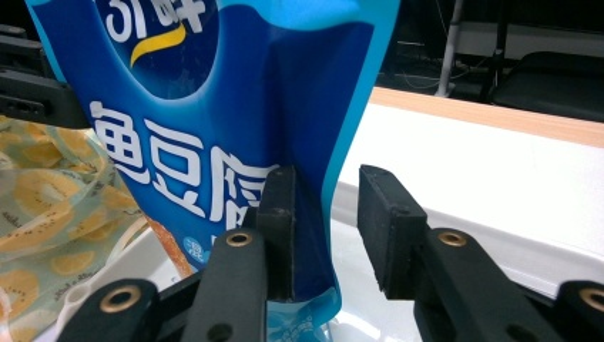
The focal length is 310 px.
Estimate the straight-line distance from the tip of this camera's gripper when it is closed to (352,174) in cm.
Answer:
23.0

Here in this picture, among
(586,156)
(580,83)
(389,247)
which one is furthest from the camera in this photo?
(580,83)

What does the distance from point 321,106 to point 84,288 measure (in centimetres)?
22.2

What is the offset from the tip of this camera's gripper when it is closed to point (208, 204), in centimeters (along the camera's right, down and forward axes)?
(-5.0, 0.9, 2.6)

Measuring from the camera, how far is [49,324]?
0.733 ft

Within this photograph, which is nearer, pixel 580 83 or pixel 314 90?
pixel 314 90

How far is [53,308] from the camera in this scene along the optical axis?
22.3 centimetres

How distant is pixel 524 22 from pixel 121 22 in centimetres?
93.1

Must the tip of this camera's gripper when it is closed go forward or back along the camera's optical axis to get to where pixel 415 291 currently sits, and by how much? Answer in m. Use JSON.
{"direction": "back", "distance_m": 0.035}

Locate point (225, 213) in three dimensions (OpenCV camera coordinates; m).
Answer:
(-0.033, 0.018, 0.134)

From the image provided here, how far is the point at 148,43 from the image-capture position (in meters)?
0.119

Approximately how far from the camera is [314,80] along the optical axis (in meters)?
0.100

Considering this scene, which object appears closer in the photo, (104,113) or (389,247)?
(389,247)

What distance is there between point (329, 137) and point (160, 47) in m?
0.077

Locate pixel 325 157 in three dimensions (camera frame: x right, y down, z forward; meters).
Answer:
(0.007, -0.004, 0.092)

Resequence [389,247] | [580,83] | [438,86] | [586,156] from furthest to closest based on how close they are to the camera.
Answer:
1. [438,86]
2. [580,83]
3. [586,156]
4. [389,247]

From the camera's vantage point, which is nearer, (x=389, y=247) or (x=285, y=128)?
(x=389, y=247)

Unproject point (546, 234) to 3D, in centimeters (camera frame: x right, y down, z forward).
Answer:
(20.2, 5.3, 25.4)

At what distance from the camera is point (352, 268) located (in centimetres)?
24.8

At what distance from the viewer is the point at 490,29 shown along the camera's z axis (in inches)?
54.54

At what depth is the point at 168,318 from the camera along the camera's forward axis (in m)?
0.063

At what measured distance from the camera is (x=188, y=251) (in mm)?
171

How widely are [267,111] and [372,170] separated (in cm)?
4.1

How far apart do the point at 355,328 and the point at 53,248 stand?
24.4cm

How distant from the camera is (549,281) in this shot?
0.735 ft

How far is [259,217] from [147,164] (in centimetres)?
10.4

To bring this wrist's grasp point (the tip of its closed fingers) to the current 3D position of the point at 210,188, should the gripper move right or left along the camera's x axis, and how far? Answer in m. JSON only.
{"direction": "left", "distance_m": 0.048}
